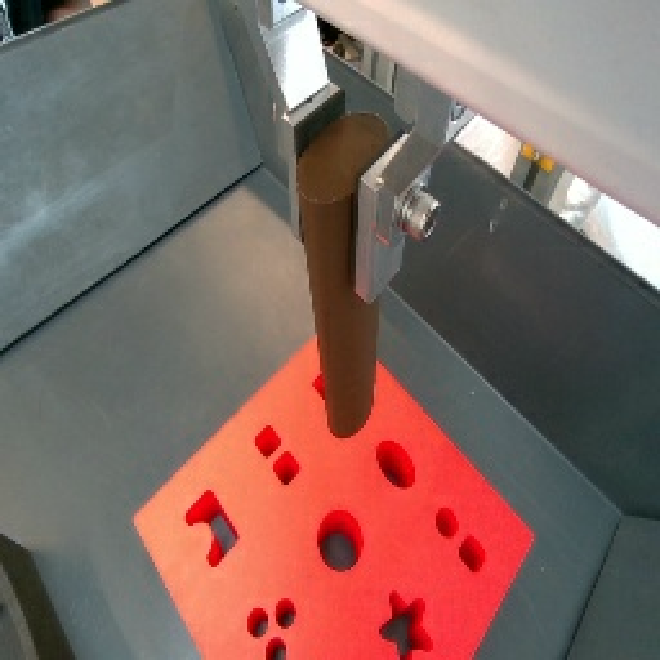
Measured from the camera, is the surface at (189, 155) farther than the surface at (519, 444)?
=> Yes
Could you estimate how far the surface at (491, 148) is from the camera (mm)? Reply in plain English.
=> That's 536 mm.
Now find how far the surface at (194, 88) is from the surface at (349, 243). In mm, please. Reply in plain English.
=> 491 mm or so.
the camera and the surface at (498, 573) less than 200 mm apart?
=> No
